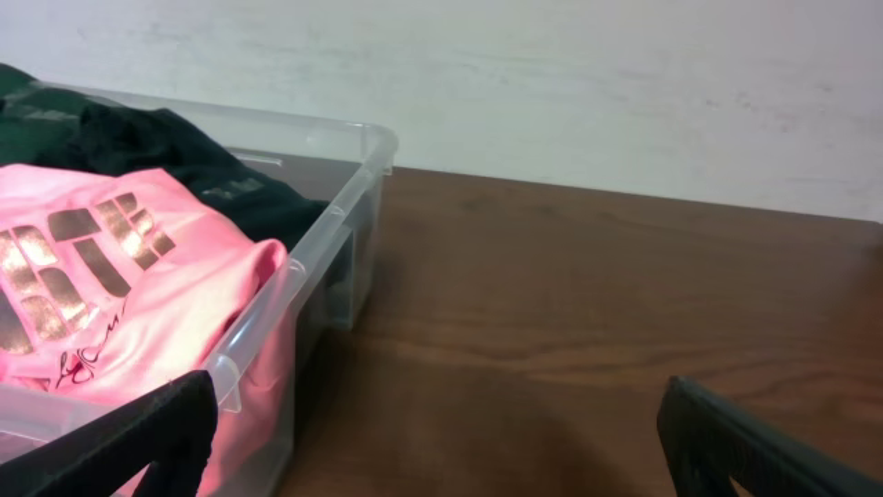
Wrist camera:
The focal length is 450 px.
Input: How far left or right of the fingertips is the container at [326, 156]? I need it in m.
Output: 0.089 left
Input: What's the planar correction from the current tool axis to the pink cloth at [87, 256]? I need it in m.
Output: 0.167 left / 0.020 down
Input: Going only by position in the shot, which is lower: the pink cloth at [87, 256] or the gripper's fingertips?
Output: the gripper's fingertips
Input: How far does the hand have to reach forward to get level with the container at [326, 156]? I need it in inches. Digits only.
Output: 10.9
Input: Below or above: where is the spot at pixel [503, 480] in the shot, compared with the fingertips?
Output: below
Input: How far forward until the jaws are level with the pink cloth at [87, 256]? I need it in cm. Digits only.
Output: 11.7
